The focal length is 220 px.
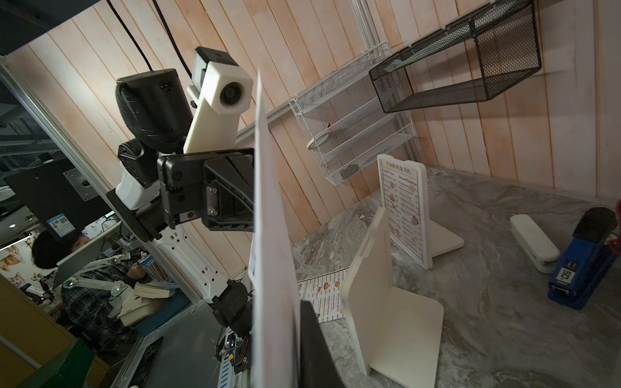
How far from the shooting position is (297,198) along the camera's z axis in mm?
862

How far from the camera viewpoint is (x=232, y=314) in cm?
51.5

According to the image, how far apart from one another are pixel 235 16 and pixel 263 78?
186mm

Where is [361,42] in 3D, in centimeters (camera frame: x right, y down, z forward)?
(22.3, -49.0, 76.3)

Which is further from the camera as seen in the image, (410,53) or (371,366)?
(410,53)

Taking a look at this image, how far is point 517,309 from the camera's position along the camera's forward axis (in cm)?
33.3

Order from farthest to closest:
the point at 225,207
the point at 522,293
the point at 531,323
the point at 522,293 > the point at 531,323 > the point at 225,207

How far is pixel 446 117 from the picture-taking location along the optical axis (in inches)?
26.32

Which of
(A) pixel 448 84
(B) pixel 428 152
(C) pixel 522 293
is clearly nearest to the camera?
(C) pixel 522 293

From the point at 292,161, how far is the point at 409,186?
0.46m

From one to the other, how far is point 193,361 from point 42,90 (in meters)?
0.86

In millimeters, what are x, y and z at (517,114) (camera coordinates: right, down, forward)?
(504, -164, 496)

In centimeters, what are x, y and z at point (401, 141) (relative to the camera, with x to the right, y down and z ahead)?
(37.1, -16.8, 77.8)

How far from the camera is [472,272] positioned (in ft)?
1.35

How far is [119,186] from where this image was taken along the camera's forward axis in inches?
17.15

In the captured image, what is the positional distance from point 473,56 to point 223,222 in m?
0.66

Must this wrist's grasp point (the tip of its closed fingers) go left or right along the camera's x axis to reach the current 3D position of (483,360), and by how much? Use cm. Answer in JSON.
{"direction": "right", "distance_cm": 26.3}

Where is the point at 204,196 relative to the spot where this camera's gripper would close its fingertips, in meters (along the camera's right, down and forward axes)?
(-0.084, -0.047, 0.099)

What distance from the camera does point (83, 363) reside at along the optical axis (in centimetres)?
99.6

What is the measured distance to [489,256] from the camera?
417 millimetres

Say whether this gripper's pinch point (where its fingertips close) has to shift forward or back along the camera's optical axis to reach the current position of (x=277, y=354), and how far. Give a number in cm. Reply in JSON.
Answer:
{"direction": "back", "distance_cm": 4.4}

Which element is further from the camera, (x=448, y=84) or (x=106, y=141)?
(x=106, y=141)

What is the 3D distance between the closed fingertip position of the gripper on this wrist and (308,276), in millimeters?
593

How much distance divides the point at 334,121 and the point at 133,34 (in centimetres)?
66.1

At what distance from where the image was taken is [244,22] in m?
0.70

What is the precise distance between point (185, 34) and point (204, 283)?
704 mm

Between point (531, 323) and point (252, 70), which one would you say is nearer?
point (531, 323)
